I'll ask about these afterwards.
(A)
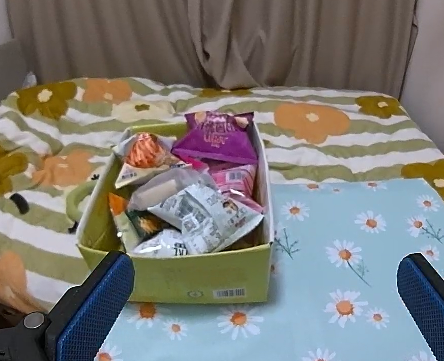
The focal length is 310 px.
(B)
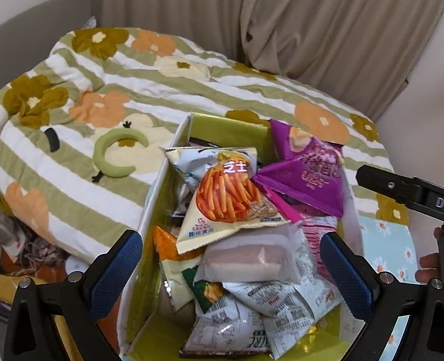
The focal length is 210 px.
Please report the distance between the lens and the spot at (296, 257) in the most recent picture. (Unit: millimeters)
about 182 millimetres

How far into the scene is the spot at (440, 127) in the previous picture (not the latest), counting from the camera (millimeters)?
about 1122 millimetres

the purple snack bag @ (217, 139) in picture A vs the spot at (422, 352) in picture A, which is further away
the purple snack bag @ (217, 139) in picture A

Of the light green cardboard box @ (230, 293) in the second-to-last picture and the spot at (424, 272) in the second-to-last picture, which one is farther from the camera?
the light green cardboard box @ (230, 293) in the second-to-last picture

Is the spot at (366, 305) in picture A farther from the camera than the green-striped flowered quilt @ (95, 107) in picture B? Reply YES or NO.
NO

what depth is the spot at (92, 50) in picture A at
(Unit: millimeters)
about 1454 millimetres

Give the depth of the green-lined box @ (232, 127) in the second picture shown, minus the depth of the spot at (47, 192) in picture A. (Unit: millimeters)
-618 millimetres

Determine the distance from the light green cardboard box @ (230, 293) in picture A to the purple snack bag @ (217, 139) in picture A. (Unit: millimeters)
about 245 millimetres

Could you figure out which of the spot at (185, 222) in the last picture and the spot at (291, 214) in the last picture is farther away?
the spot at (291, 214) in the last picture

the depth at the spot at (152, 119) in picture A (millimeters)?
about 1173 millimetres

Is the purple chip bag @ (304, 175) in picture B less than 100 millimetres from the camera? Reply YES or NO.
NO

